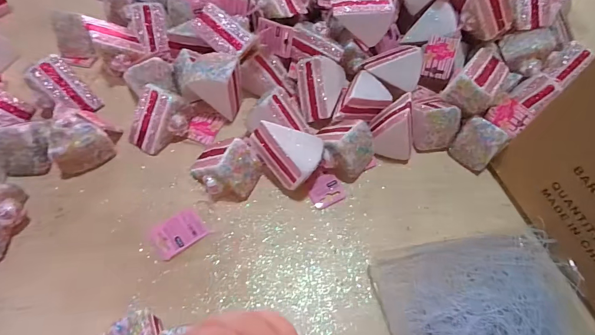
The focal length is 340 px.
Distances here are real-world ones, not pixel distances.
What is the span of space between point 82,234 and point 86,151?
0.104m

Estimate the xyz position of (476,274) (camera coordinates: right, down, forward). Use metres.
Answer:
(0.212, 0.127, 0.397)

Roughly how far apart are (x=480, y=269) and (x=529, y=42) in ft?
1.176

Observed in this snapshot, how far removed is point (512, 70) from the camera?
0.540 metres

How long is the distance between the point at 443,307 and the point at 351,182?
0.612 ft

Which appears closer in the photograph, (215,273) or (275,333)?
(275,333)

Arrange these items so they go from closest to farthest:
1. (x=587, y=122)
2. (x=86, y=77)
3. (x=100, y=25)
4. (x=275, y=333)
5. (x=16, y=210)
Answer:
1. (x=275, y=333)
2. (x=587, y=122)
3. (x=16, y=210)
4. (x=100, y=25)
5. (x=86, y=77)

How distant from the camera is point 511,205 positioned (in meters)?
0.456

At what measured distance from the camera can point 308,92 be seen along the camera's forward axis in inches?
19.56

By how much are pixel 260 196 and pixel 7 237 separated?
0.297 m

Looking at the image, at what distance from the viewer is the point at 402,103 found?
436 millimetres

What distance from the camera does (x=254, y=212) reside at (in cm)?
44.4

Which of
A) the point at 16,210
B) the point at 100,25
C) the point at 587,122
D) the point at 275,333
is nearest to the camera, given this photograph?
the point at 275,333

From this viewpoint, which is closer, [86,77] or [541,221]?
[541,221]

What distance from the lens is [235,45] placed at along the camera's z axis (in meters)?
0.502

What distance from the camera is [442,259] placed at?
0.411 m

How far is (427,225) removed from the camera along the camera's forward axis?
437 mm

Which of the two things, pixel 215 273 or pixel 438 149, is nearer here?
pixel 215 273

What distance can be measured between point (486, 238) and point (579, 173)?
0.406ft

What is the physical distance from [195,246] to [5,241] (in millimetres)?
217

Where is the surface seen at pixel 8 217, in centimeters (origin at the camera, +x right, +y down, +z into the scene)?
(-32.8, 5.7, 39.4)

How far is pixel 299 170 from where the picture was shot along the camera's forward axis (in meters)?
0.405

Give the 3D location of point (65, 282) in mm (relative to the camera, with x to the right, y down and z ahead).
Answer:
(-267, 132, 398)
